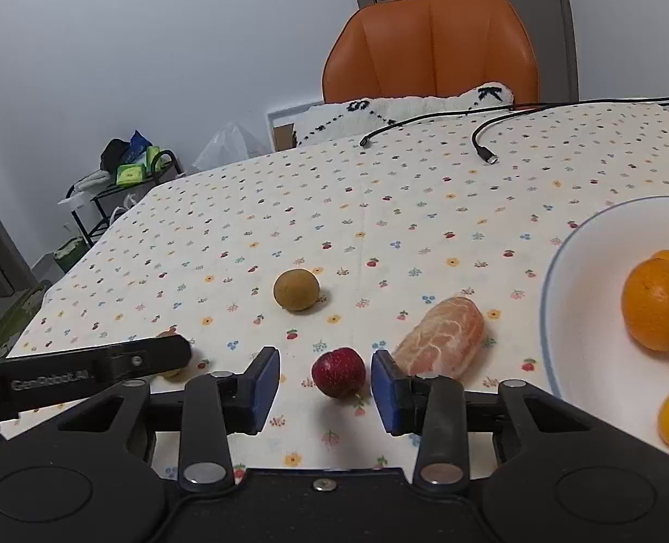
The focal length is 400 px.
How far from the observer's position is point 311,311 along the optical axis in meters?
0.24

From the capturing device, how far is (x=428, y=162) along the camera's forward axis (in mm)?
367

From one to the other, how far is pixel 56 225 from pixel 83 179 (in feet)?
2.05

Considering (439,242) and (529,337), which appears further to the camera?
(439,242)

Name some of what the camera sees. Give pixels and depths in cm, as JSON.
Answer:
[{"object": "orange chair", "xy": [432, 44], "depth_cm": 76.1}, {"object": "white bowl", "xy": [551, 282], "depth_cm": 15.5}, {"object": "small red fruit", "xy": [339, 372], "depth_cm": 17.6}]

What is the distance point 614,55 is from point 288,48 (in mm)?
1265

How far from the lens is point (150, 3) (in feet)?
4.41

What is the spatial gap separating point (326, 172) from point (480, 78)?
52.8 centimetres

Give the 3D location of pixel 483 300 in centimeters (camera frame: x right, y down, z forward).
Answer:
(8.2, 1.6, 21.2)

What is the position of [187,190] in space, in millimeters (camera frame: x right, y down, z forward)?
(-186, -102, 482)

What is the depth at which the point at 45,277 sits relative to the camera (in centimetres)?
218.8

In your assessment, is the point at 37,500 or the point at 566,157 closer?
the point at 37,500

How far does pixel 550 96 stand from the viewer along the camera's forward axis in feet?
4.76

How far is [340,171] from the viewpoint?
0.40 meters

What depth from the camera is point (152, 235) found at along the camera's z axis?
396 millimetres

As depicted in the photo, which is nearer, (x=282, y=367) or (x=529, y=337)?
(x=529, y=337)

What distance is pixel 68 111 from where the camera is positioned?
1.66 meters

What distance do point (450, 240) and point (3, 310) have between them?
2908 millimetres
